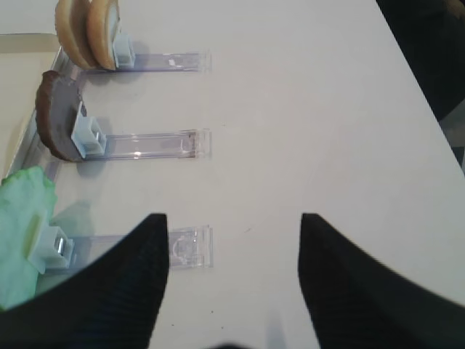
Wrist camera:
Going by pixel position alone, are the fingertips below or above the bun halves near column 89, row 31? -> below
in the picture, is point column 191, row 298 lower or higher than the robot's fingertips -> lower
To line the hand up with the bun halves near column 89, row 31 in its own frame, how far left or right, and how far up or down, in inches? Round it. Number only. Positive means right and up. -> -7, 2
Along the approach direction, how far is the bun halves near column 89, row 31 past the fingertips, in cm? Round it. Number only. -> 34
